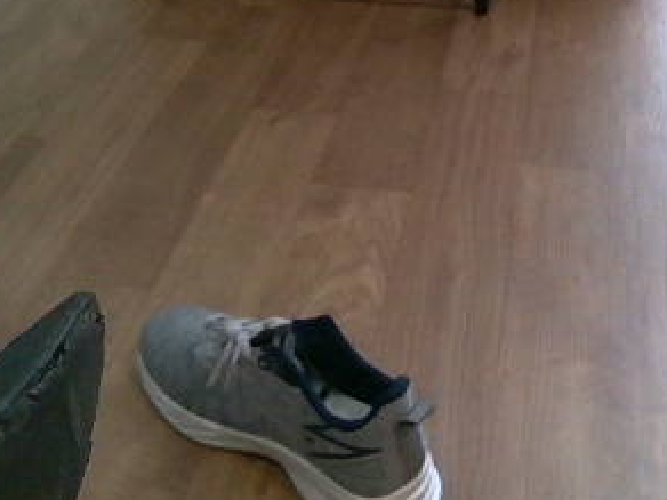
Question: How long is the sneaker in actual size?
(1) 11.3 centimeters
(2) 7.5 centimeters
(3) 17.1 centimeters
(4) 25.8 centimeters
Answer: (4) 25.8 centimeters

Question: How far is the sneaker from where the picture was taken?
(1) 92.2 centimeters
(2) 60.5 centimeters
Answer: (2) 60.5 centimeters

